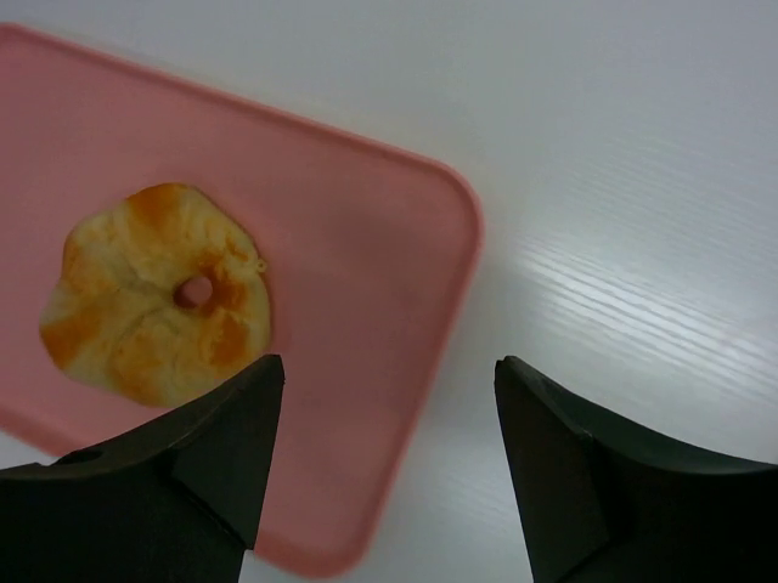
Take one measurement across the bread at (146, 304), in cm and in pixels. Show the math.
True size ≈ 10.7 cm
Endpoints: (54, 360), (252, 242)
Apparent size = √((252 − 54)² + (360 − 242)²) = 230 px
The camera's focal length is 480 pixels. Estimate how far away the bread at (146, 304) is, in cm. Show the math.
Distance = focal length × true size / apparent size = 480 × 10.7 / 230 = 22.3 cm
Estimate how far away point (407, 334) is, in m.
0.236
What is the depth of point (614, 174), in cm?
21.5
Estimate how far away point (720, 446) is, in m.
0.215
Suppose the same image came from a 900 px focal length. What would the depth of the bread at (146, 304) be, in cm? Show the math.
Distance = focal length × true size / apparent size = 900 × 10.7 / 230 = 41.9 cm
